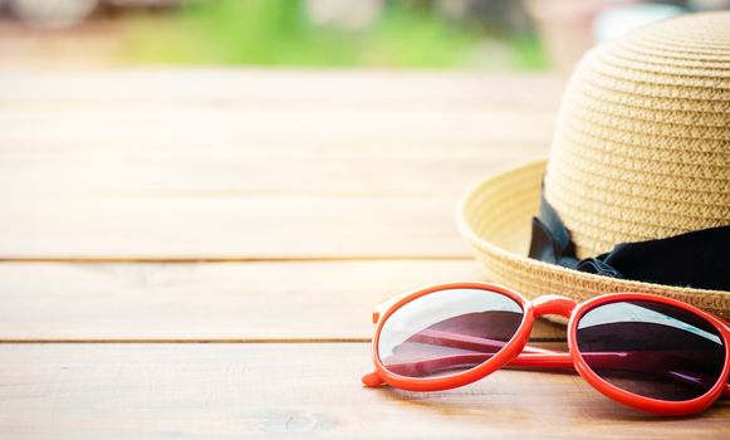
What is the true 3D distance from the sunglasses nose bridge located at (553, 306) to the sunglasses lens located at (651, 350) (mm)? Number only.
38
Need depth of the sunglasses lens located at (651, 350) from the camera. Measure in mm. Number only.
556
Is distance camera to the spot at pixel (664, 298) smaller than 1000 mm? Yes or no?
Yes
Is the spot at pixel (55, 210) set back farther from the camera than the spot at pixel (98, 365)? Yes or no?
Yes
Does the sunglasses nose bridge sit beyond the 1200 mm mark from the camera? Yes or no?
No
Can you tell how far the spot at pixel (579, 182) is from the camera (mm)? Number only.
622
